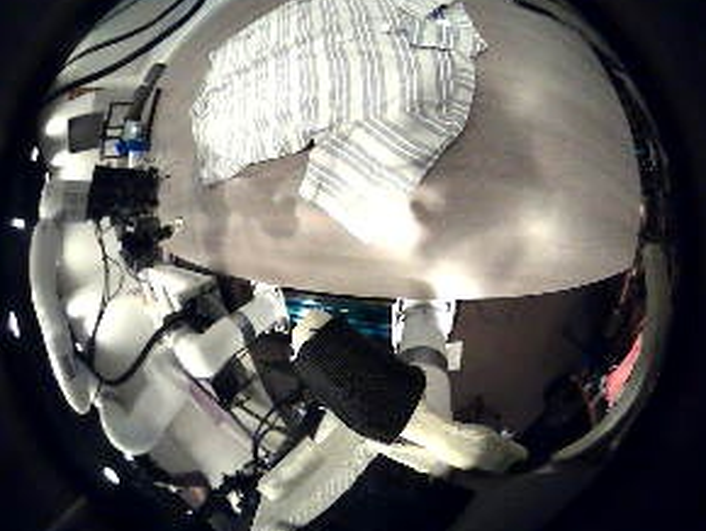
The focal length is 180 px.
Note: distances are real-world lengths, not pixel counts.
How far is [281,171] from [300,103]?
0.136m

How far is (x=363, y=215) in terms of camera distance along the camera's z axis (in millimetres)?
285

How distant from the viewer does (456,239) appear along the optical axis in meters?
0.259

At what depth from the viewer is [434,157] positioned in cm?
22.1

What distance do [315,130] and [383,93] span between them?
12.6 centimetres

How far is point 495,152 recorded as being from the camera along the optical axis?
0.195 metres

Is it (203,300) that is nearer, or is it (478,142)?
(478,142)

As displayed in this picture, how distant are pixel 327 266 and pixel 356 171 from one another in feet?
0.589

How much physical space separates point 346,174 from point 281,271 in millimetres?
253

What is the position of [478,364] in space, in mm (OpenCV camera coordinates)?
(944, 752, 1138)

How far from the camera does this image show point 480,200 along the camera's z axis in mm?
228

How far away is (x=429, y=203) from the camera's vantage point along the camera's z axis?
0.254 meters

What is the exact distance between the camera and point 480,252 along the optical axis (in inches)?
9.89

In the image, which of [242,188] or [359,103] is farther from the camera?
[242,188]

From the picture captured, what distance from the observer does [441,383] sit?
22.5 cm

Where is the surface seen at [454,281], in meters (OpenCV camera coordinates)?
(0.164, 0.027, 0.280)

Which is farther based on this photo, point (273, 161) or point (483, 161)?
point (273, 161)

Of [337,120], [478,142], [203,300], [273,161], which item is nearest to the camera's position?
[478,142]

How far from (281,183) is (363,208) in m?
0.178

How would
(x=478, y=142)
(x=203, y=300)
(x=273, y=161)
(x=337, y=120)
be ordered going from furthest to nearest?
1. (x=203, y=300)
2. (x=273, y=161)
3. (x=337, y=120)
4. (x=478, y=142)

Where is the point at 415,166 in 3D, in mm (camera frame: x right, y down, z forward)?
(92, -141, 239)

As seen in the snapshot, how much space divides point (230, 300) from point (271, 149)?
2.080 metres

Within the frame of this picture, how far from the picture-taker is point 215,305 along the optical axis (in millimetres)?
1236
